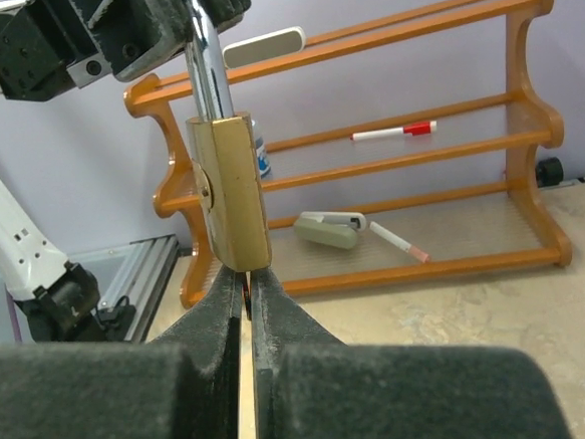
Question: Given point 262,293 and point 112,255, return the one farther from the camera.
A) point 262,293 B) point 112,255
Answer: B

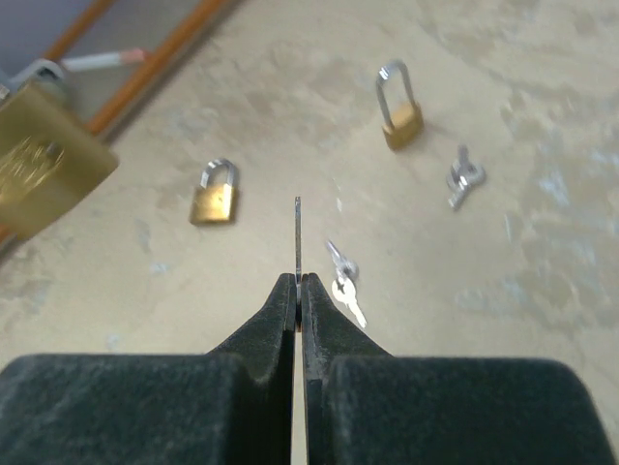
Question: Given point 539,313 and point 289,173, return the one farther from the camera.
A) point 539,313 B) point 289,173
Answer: B

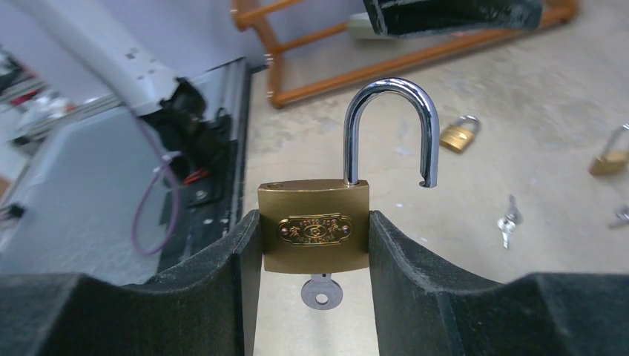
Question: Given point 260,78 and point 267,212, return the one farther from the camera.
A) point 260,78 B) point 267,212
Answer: A

